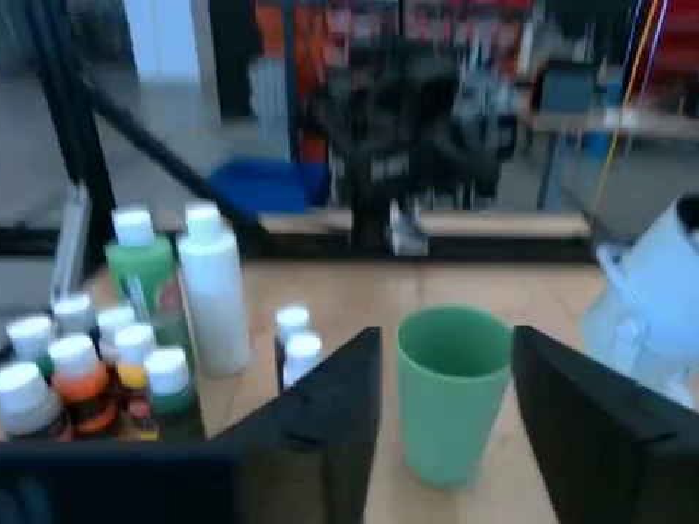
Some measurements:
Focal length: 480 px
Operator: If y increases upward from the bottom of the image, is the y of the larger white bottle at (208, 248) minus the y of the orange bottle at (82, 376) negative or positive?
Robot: positive
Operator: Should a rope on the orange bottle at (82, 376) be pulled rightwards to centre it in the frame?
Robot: yes
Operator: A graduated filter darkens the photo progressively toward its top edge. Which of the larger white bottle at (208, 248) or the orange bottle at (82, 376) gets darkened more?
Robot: the larger white bottle
